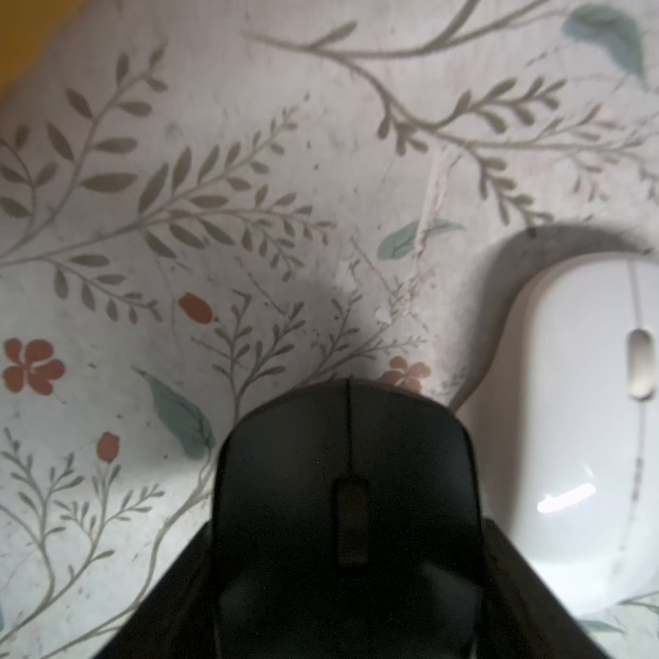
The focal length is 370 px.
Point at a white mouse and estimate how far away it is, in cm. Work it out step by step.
Position in the image: (584, 415)
Edges: (578, 257), (588, 613)
Size in pixels = sqrt((588 - 578)**2 + (613 - 257)**2) = 356 px
Physical size ~ 9.4 cm
Depth = focal length * physical size / size in pixels = 370 * 9.4 / 356 = 9.8 cm
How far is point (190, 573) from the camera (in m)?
0.075
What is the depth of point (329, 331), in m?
0.103
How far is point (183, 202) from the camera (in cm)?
9.1
